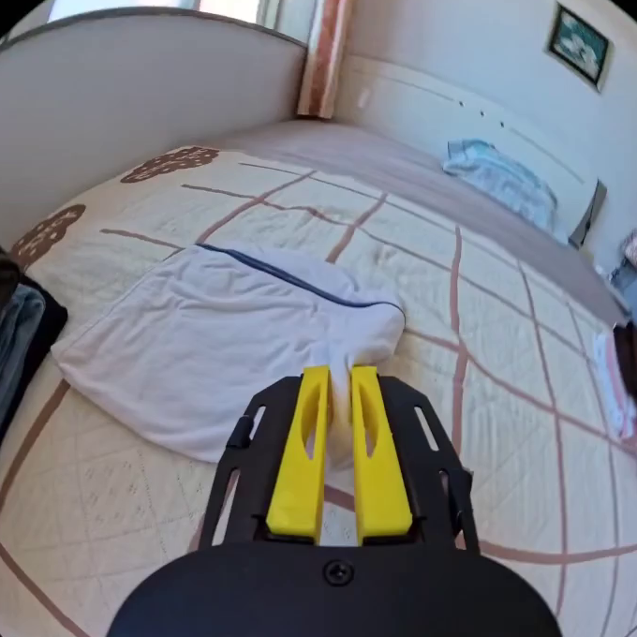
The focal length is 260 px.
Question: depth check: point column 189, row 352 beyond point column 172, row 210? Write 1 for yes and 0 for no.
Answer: 0

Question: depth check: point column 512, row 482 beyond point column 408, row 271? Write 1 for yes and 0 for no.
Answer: 0

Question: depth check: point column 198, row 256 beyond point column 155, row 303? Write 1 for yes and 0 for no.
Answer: 1

